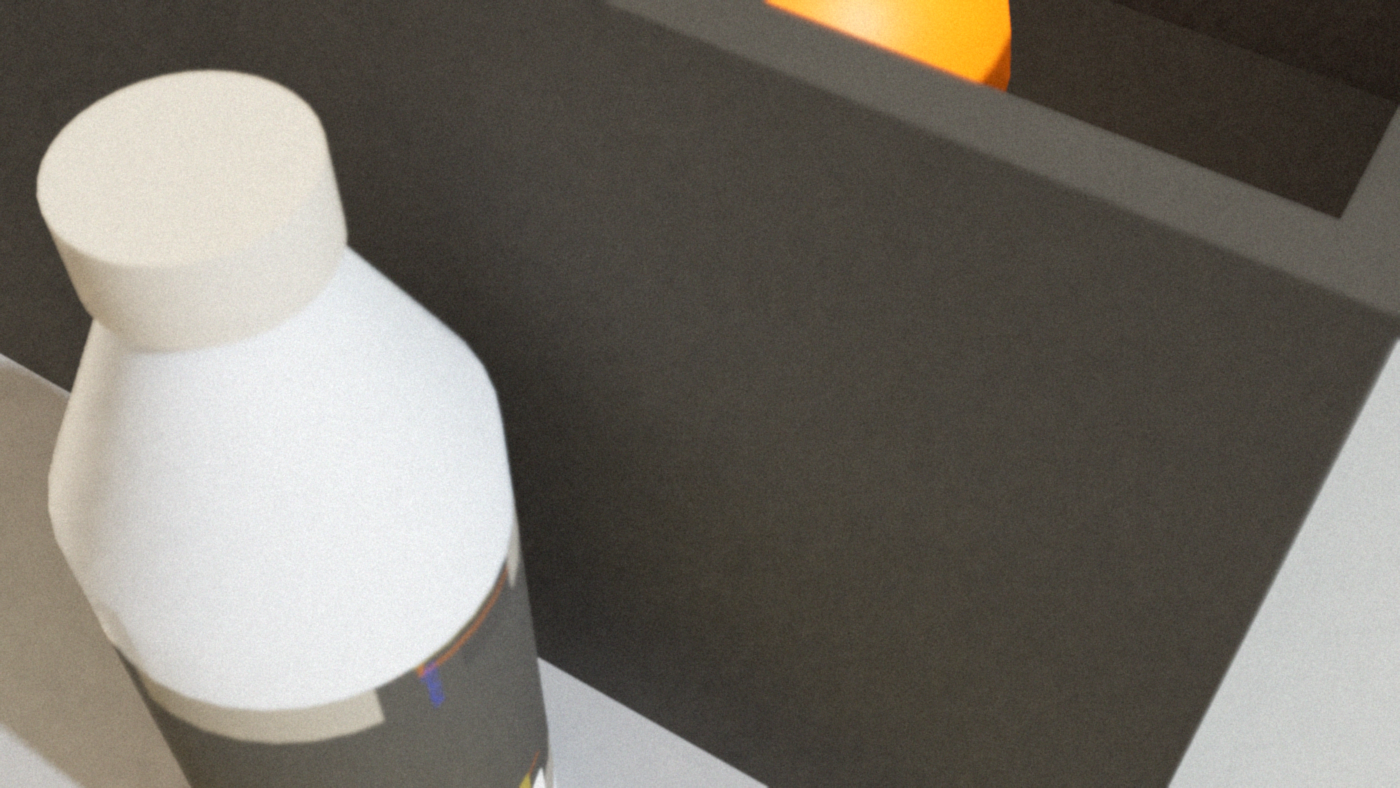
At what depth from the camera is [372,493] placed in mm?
192

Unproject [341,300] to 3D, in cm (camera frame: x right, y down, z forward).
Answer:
(-4.1, -1.1, 18.7)

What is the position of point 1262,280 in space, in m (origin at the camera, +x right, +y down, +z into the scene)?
(0.055, -0.011, 0.159)

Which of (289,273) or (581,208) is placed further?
(581,208)

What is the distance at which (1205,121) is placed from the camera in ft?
1.374

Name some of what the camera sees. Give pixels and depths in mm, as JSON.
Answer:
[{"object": "bottle", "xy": [280, 463], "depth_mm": 185}]

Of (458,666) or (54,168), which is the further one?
(458,666)

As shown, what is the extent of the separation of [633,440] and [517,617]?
1.25 inches

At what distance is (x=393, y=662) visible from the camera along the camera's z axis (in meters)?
0.207

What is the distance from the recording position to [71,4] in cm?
24.7

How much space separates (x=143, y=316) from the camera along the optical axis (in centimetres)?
17.0

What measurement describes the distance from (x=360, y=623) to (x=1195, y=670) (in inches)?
4.16

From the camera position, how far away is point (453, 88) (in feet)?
0.687

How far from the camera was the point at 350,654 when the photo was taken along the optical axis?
0.659 ft

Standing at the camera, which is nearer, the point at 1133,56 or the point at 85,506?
the point at 85,506

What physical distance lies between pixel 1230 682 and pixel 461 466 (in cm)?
18.4

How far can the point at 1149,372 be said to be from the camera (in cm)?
17.6

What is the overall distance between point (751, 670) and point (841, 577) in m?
0.043
